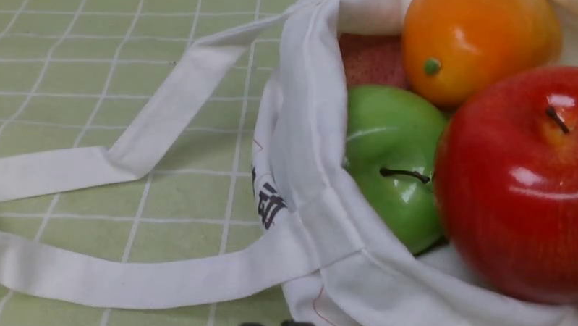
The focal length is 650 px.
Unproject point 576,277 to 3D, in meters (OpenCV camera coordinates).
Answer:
(0.090, 0.036, 0.208)

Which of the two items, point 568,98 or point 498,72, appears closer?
point 568,98

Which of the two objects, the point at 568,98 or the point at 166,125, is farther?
the point at 166,125

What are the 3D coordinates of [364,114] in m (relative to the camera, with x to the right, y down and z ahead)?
(0.030, -0.019, 0.266)

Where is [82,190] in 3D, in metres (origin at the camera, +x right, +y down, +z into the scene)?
(-0.115, 0.015, 0.358)

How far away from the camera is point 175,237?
12.85 inches

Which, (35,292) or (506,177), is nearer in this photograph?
(506,177)

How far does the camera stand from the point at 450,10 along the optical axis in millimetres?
273

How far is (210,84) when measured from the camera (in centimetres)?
33.4

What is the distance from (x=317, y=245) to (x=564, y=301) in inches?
3.28

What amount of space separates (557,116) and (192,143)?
23.0cm

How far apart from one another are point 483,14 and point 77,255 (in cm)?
21.0

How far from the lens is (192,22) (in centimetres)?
50.4

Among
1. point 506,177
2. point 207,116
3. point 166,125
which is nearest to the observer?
point 506,177

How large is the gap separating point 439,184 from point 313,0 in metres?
0.115

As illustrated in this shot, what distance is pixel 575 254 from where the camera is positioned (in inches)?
8.01

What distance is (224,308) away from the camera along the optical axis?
29.0 cm

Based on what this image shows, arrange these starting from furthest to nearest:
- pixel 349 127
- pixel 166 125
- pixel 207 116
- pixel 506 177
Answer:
1. pixel 207 116
2. pixel 166 125
3. pixel 349 127
4. pixel 506 177

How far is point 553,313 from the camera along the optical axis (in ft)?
0.726

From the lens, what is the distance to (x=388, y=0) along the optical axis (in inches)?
12.18

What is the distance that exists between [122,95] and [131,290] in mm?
171

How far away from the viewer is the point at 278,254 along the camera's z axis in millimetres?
240

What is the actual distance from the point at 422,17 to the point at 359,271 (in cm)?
12.0
